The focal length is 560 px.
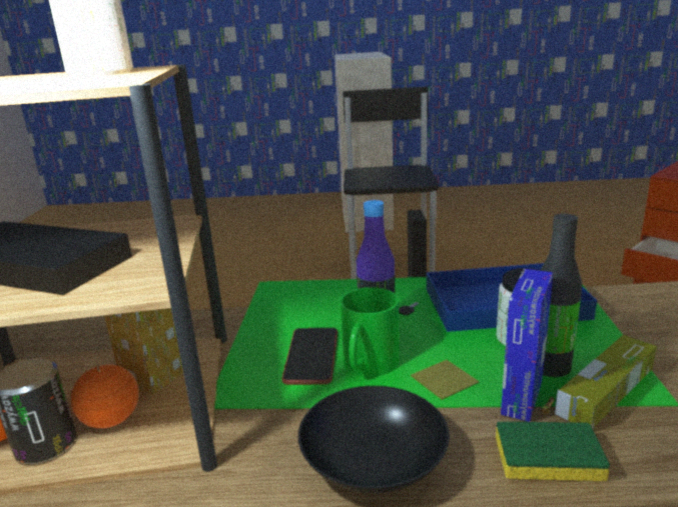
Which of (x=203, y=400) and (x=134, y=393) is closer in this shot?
(x=203, y=400)

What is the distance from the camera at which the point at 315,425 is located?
69.3 centimetres

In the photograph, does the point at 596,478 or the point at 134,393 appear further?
the point at 134,393

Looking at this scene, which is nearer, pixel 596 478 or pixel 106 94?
pixel 106 94

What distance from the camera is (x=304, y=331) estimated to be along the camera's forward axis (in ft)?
3.08

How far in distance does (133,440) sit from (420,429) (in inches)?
14.35

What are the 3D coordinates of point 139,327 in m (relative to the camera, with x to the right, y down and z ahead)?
(-0.272, 0.101, 0.758)

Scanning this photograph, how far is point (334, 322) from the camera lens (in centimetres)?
98.0

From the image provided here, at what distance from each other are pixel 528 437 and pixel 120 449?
1.636ft

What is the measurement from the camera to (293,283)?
3.730ft

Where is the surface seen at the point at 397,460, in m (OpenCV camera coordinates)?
(0.069, 0.246, 0.662)

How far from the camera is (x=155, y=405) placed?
77.6cm

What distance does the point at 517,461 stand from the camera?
2.045 feet

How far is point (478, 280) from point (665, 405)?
40.6 centimetres

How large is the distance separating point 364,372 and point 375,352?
0.04 m

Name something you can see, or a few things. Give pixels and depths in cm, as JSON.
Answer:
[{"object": "bottle", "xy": [562, 297], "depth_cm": 75.2}, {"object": "can", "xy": [33, 410], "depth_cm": 65.1}, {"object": "phone", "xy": [310, 357], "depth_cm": 86.5}, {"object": "box", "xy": [605, 381], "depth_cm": 72.4}]

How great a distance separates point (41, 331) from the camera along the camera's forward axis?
100.9 centimetres

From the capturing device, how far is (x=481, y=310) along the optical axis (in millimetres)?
920
